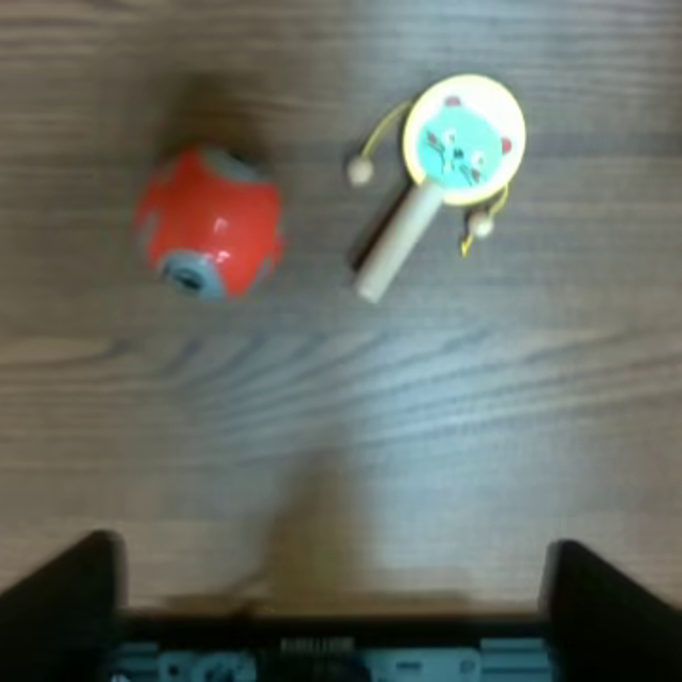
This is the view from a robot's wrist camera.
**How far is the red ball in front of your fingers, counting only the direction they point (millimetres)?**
147 mm

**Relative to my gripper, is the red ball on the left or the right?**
left

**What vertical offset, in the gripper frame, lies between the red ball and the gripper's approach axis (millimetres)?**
15 mm up

